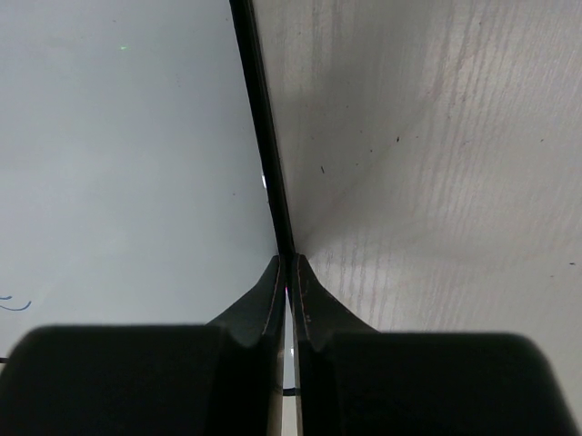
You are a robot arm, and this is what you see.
Question: Is the camera closer to the small blue stroke @ (16, 310) than to the whiteboard @ (119, 136)?
Answer: No.

Question: How far is the point at (407, 370) from where the picture was taken, in m? Roughly is fine.
Answer: 0.03

Question: How far does the point at (474, 323) lie from the point of view of this shot, in m? Roughly is fine.
Answer: 0.15

Question: does the camera sit more than 0.059m from the point at (261, 210)
Answer: Yes.

Question: Tell me the distance between the camera and the point at (368, 157). (Unit: m) Roughly is fine.
Answer: 0.13

Question: What distance separates the point at (226, 105) from the camera, in m? Roughly is fine.
Answer: 0.13

Question: For this image, determine the depth of the point at (466, 270). (Unit: m) Roughly is fine.
Answer: 0.14

